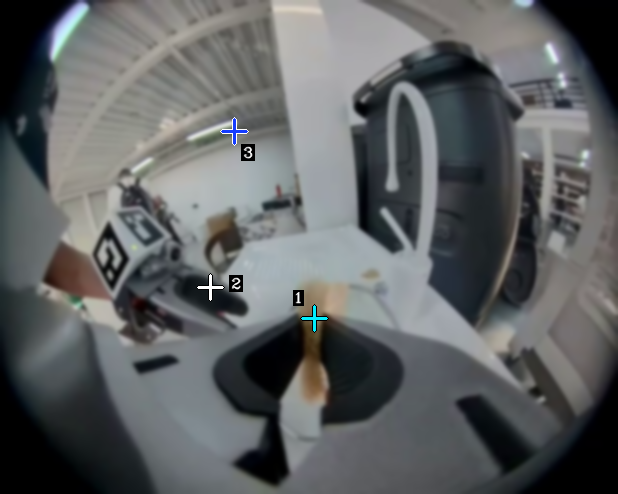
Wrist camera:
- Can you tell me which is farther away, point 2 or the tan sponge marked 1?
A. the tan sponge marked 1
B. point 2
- B
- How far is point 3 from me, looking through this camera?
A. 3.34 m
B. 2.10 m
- A
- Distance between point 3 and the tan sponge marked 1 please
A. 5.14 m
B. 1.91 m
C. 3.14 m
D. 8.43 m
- A
